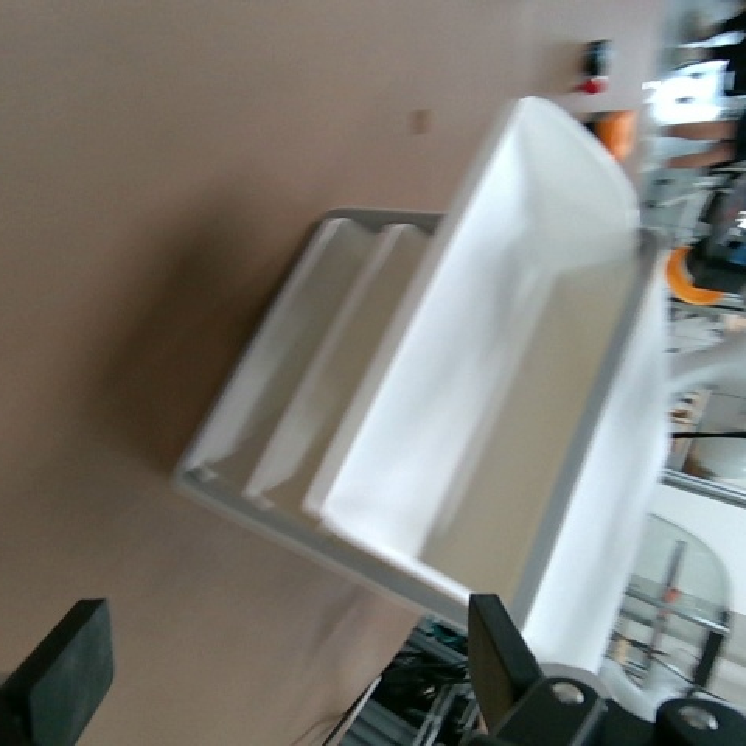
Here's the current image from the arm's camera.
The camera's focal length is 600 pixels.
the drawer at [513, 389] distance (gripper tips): 0.309 metres
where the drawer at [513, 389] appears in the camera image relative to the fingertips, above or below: above
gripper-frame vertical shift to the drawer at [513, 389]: up 0.032 metres
